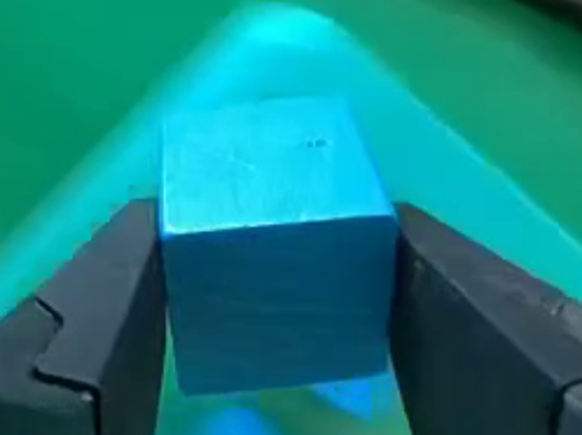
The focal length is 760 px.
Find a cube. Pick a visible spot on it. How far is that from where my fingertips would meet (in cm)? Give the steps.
Where the fingertips would meet: at (292, 245), depth ≈ 10.9 cm
Cube: at (276, 209), depth ≈ 9.2 cm
Ahead = object depth - fingertip depth = 9.2 - 10.9 = -1.7 cm
Right of the fingertips ≈ -0.3 cm
Down from the fingertips ≈ -0.7 cm
Distance = sqrt(ahead^2 + right^2 + down^2) = sqrt((-1.7)^2 + (-0.3)^2 + (-0.7)^2) = 1.9 cm
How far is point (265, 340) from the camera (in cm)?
9.7
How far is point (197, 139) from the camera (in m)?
0.107
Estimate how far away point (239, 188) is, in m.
0.096
